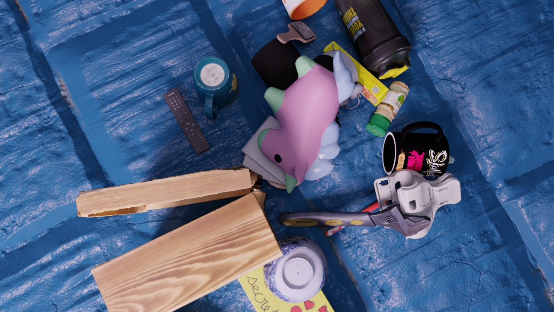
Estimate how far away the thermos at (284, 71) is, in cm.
75.7
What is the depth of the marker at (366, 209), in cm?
77.3
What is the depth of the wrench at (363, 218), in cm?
72.6
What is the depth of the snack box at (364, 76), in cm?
77.2
